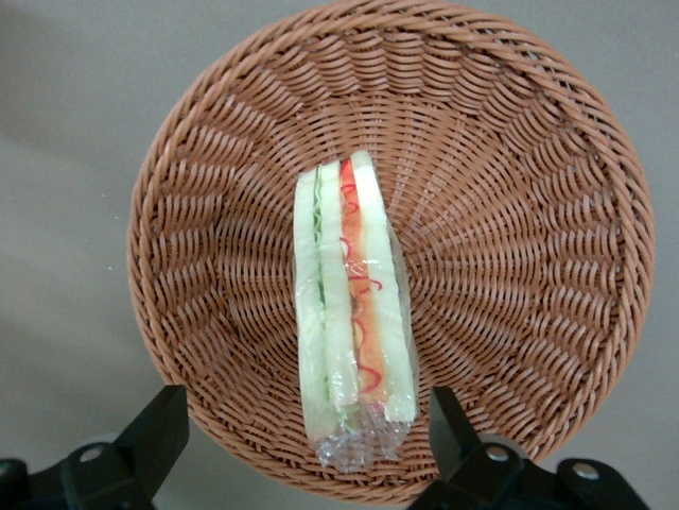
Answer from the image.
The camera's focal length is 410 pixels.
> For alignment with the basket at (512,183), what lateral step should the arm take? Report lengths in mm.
It's 118 mm right.
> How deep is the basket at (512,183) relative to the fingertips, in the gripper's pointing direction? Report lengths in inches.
Estimated 4.1 in.
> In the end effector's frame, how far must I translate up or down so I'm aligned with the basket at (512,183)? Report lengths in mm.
Move 84 mm up.
